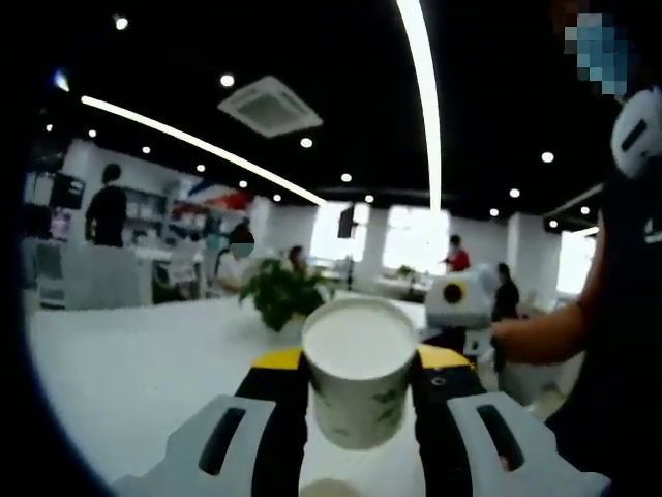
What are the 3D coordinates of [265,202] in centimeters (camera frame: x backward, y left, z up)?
(-651.6, 281.6, 167.1)

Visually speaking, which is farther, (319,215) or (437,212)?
(319,215)

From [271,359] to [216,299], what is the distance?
126.5cm

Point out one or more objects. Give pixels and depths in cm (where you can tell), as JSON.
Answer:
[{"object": "white paper cup", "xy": [360, 381], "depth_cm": 7.9}, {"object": "potted green plant", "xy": [281, 295], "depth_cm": 69.5}, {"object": "long white table", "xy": [124, 362]}]

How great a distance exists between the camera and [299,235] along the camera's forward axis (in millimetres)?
6537

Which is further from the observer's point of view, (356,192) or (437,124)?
(356,192)

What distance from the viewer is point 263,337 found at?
78.3 centimetres

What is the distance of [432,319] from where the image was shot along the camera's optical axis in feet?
0.794

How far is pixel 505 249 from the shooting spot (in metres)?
4.586

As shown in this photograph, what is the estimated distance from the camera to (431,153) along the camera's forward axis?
249.2 cm

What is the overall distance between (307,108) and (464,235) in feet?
15.331

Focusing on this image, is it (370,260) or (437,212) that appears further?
(370,260)

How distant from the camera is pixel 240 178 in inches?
212.69

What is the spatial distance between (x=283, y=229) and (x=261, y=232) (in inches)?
29.08

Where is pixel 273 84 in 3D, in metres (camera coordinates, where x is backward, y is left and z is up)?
(-1.438, 0.715, 1.520)

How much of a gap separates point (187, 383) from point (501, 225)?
6079 mm

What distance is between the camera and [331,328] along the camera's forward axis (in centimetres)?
10.1

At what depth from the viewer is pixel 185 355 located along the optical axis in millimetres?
474
